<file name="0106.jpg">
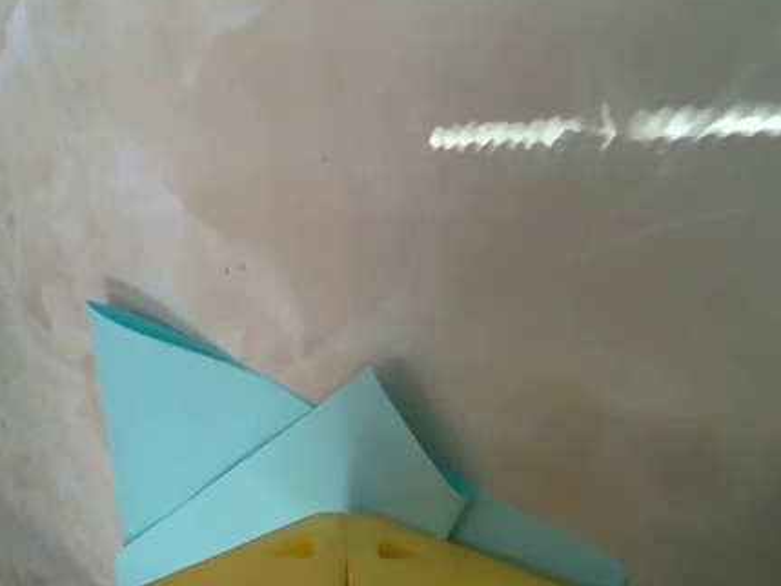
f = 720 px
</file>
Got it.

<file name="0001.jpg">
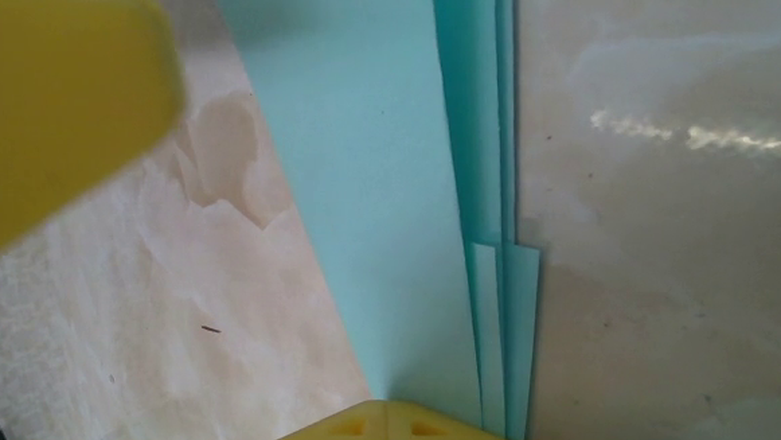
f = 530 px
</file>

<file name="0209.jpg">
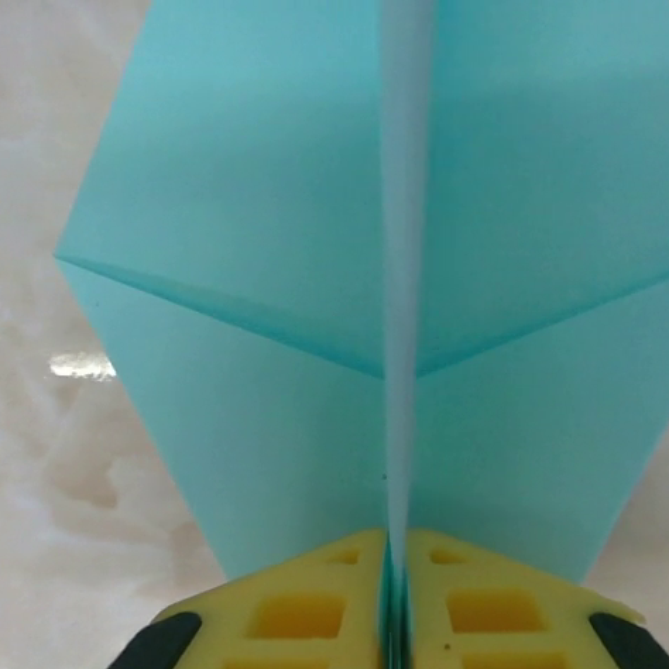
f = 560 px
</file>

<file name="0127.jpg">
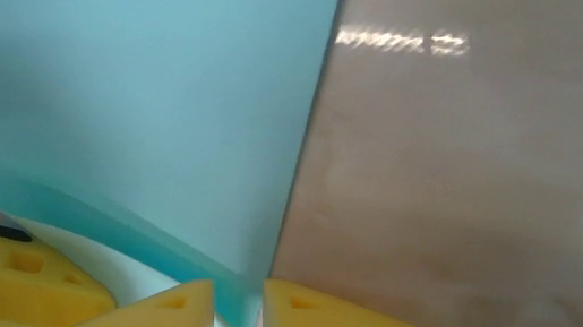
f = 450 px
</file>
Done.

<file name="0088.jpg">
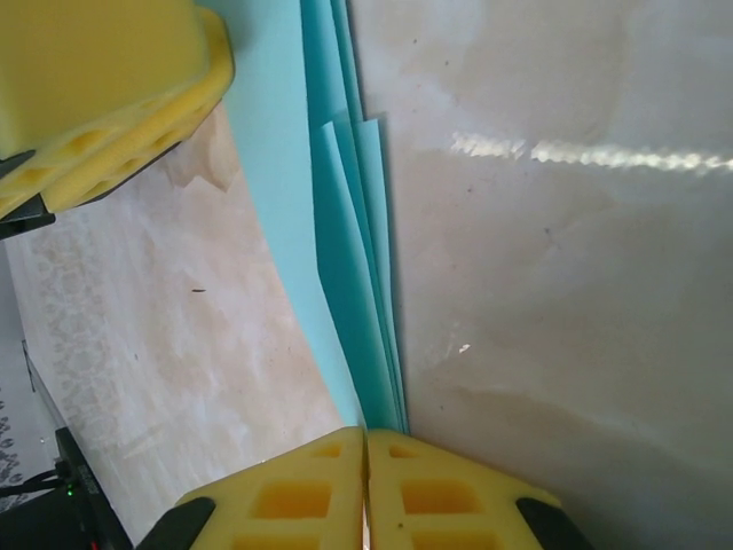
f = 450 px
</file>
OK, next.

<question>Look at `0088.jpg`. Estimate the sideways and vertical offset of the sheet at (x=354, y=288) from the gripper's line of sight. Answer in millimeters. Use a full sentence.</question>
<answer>Lining up the fingers on the sheet at (x=354, y=288) means moving them 3 millimetres to the left and 33 millimetres up.</answer>
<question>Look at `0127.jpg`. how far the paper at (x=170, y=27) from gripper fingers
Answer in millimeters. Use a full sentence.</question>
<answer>Distance from the claw tips to the paper at (x=170, y=27) is estimated at 60 millimetres.</answer>
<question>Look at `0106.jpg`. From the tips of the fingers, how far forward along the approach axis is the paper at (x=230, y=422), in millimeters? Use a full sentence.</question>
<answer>Depth-wise, along the approach, the paper at (x=230, y=422) lies in front of the fingers by 19 millimetres.</answer>
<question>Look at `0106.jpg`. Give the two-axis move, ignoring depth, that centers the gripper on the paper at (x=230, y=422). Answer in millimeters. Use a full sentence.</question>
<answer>To center the paper at (x=230, y=422) on the tool axis, the gripper moves 18 millimetres to the left and 6 millimetres up.</answer>
